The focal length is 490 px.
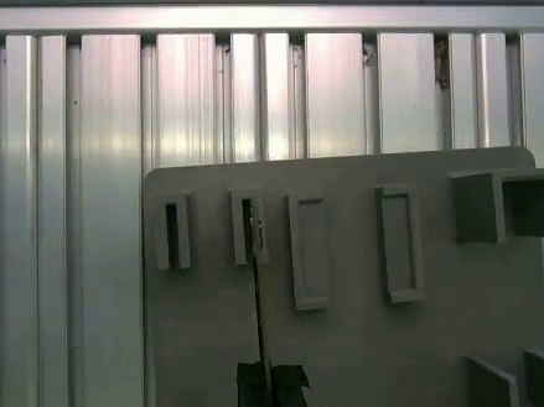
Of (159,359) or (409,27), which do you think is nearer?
(159,359)

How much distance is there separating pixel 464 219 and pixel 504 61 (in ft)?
0.308

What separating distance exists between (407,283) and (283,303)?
6.3 centimetres

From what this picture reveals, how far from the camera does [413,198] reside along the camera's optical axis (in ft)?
0.823

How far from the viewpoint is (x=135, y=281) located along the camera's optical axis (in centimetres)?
25.3

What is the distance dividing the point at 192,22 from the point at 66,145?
0.094 m

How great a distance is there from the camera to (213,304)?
249 mm

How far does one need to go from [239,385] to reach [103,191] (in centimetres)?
14.8

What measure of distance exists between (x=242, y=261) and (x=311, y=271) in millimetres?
35

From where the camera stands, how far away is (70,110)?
253mm

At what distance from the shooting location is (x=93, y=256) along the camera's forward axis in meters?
0.251

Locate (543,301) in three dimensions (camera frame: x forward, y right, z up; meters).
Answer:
(0.267, 0.142, -0.051)

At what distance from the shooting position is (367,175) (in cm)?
25.8

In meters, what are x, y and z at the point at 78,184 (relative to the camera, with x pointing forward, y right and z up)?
(0.253, -0.102, 0.010)

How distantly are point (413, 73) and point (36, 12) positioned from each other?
0.205 meters

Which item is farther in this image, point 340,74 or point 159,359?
point 340,74

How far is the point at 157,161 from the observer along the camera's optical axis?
25.6 cm

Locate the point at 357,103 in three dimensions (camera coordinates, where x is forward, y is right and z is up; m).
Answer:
(0.267, 0.046, 0.054)

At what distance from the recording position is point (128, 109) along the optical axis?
25.5 cm

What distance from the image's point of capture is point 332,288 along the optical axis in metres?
0.254

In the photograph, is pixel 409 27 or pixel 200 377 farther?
pixel 409 27
